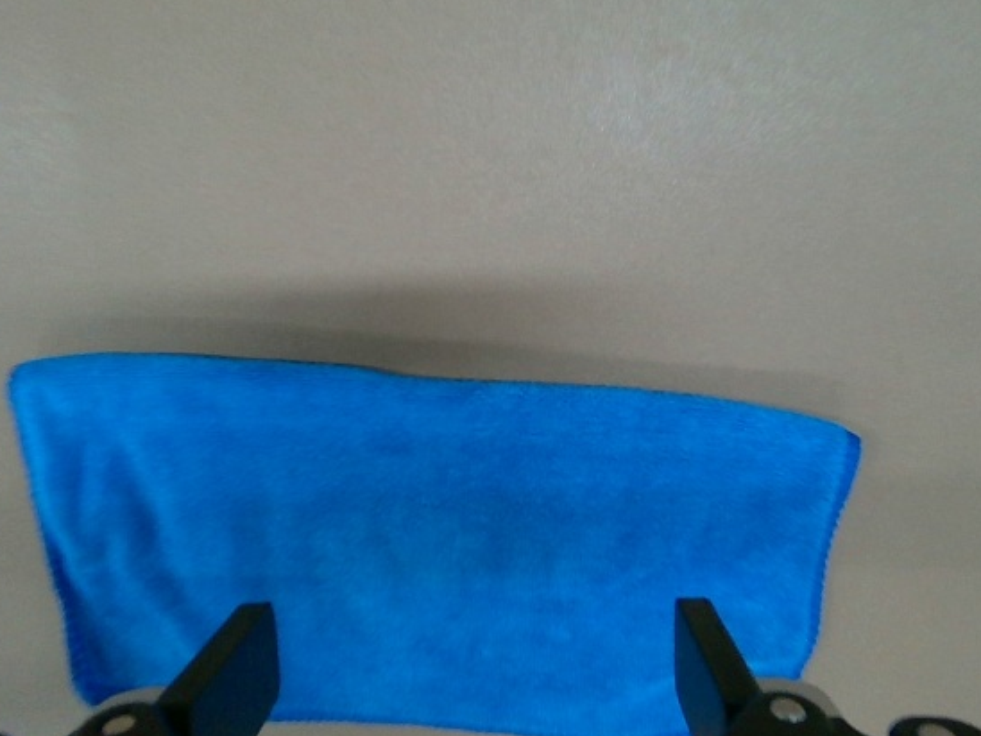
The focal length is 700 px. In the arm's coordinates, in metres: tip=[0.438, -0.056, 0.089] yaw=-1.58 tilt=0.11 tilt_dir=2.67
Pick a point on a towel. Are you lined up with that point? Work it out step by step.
Towel: pixel (471, 552)
Where the gripper would land: (501, 474)
Offset right in the image ≈ -0.012 m
Offset up in the image ≈ -0.032 m
Image right, in the arm's axes = (cos(yaw), sin(yaw)) = (cos(-1.58), sin(-1.58)) = (-0.009, -1.000)
Image up, in the arm's axes = (-sin(yaw), cos(yaw)) = (1.000, -0.009)
Move = offset right × image right + offset up × image up = -0.012 × (-0.009, -1.000) + (-0.032) × (1.000, -0.009) = (-0.032, 0.012) m
Goal = tip + move = (0.438, -0.056) + (-0.032, 0.012) = (0.406, -0.044) m
Distance to move = √((-0.032)² + 0.012²) = 0.034 m
Lined up (within 0.02 m)? 0.034 ≥ 0.02, so no
